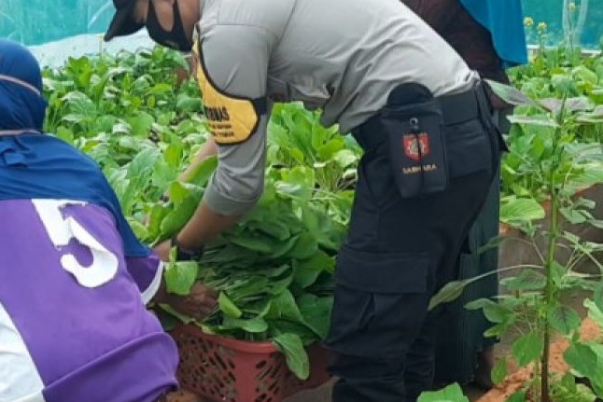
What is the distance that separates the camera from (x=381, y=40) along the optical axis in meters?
2.69

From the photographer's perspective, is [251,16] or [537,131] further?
[537,131]

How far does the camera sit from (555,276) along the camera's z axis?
2.65m

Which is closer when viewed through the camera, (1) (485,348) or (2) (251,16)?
(2) (251,16)

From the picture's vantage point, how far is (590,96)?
5.47 m

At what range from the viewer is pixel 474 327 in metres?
3.58

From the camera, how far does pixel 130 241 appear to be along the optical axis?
2.49 m

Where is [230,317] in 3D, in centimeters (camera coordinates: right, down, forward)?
(-19, 30, 297)

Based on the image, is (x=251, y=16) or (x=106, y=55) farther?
(x=106, y=55)

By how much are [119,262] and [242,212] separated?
54cm

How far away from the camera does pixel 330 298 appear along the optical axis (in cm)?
314

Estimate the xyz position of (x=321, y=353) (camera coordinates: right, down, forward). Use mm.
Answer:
(54, 419, 3129)

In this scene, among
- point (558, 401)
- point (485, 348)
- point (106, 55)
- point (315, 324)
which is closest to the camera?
point (558, 401)

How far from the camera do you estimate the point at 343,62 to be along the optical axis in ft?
8.76

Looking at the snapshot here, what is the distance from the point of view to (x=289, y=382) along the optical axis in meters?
3.06

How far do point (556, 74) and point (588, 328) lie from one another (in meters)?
3.10

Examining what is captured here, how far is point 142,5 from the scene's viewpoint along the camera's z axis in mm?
2716

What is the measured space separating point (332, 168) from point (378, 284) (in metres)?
1.53

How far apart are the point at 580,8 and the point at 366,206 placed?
5.01m

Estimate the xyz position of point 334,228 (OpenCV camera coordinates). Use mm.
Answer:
(94, 77, 3268)

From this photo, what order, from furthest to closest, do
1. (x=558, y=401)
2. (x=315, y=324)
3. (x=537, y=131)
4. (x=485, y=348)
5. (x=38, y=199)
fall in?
(x=537, y=131) > (x=485, y=348) > (x=315, y=324) > (x=558, y=401) > (x=38, y=199)

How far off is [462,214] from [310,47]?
0.55 metres

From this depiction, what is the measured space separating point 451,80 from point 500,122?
2.90ft
